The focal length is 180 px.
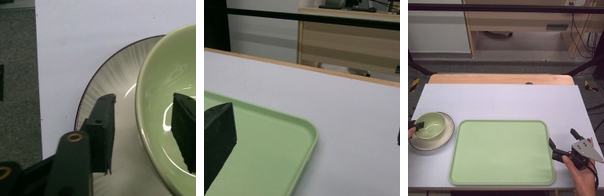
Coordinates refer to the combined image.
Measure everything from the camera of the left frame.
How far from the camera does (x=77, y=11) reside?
0.699ft

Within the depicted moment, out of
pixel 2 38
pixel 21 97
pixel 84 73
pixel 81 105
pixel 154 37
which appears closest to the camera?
pixel 81 105

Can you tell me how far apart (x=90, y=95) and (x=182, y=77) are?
7.4cm

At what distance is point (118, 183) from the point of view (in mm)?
130

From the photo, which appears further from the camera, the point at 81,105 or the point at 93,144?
the point at 81,105

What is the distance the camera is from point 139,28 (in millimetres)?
200

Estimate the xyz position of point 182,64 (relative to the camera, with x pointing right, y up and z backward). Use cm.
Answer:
(6.4, 2.6, -12.6)

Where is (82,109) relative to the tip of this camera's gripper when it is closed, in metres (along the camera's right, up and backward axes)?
(-0.038, -0.001, -0.020)

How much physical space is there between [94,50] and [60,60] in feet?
0.119

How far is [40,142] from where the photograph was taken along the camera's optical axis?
82.7 cm

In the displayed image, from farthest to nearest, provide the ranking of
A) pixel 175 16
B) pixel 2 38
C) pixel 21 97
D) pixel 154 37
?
pixel 2 38, pixel 21 97, pixel 175 16, pixel 154 37

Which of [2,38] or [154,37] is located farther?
[2,38]

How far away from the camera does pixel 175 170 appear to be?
0.425ft

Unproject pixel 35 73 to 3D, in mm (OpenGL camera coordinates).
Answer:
(-313, 123, -965)

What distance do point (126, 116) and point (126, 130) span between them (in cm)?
1.2

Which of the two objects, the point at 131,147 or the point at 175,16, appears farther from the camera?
the point at 175,16

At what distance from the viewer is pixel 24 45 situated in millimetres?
1040

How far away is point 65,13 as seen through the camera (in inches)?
8.33

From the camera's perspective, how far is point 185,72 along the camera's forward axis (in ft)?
0.431

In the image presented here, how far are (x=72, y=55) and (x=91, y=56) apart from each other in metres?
0.020

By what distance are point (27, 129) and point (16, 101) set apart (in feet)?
0.504

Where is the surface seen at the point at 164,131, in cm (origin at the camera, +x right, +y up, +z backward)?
(5.6, -2.9, -14.4)

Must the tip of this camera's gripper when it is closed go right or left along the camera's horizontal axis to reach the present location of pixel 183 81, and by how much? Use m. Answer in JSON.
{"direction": "right", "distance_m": 0.042}

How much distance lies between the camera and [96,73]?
14.0 cm

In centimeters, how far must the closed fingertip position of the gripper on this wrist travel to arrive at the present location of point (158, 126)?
4.2

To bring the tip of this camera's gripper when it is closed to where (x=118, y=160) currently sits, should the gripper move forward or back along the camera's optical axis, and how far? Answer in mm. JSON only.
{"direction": "forward", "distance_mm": 27}

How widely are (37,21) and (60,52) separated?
2.04 inches
